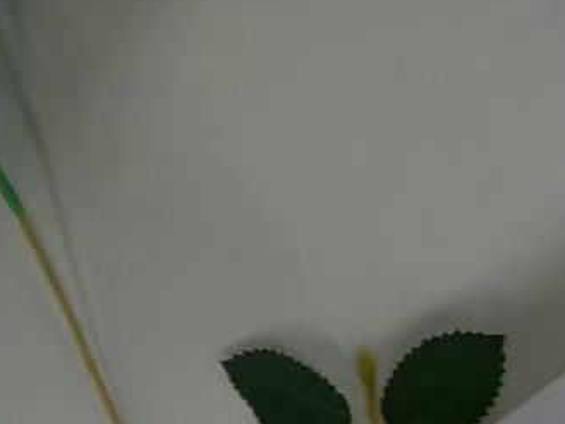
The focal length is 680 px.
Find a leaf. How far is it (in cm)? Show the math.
Location: (442, 388)
Edges: (413, 348), (481, 416)
Size in the image = √((481 - 413)² + (416 - 348)²) = 96 px
True size ≈ 2.9 cm
Depth = focal length × true size / size in the image = 680 × 2.9 / 96 = 20.5 cm
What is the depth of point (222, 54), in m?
0.227
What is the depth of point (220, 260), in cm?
22.9
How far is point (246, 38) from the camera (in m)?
0.225
